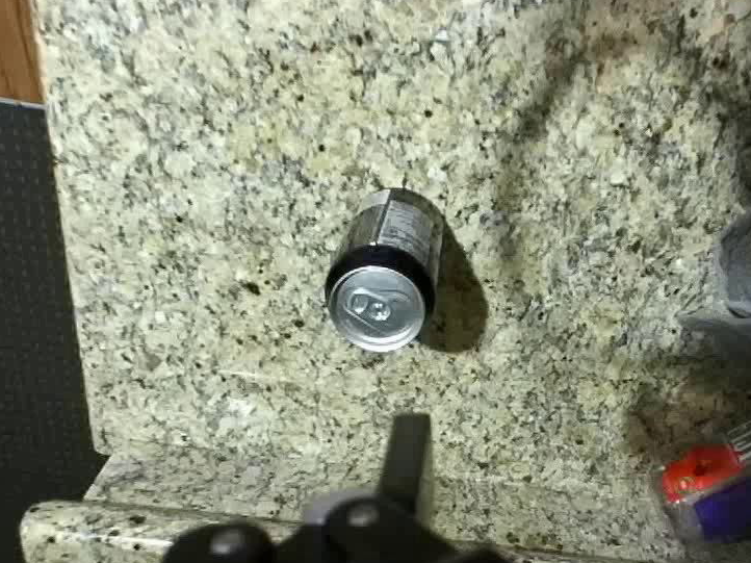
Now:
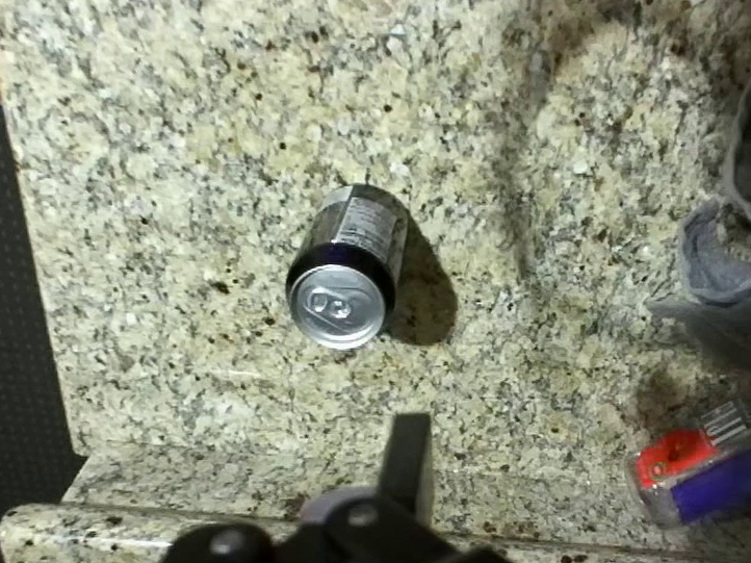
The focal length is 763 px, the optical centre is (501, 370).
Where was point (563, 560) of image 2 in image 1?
out of view
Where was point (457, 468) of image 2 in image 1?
[479, 478]
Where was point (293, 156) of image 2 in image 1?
[332, 158]
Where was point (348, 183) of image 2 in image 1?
[386, 187]
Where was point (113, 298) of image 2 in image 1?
[144, 295]
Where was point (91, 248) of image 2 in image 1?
[124, 245]
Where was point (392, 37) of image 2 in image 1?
[436, 43]
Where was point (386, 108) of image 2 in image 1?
[427, 113]
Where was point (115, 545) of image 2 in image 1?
[138, 545]
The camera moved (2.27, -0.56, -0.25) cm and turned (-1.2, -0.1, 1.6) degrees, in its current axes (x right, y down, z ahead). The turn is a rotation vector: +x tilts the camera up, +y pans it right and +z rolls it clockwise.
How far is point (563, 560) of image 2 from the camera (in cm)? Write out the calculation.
In image 1: out of view, so can't triangulate
Estimated depth: about 58.5 cm
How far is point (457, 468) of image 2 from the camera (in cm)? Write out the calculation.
In image 1: (479, 478)
Lens distortion: small
Without the rotation = (479, 478) rotated by (1.2, 0.1, -1.6) degrees = (483, 462)
Shift in x = 483 - 457 = 26 px
Pixels from centre = 483 - 501 = -18 px
Depth = (focal length * move right - pixels from centre * move ahead) / shift = (763 * 2.27 - (-18) * (-0.25)) / 26 = (1732.01 - 4.5) / 26 = 1727.51 / 26 = 66.4 cm
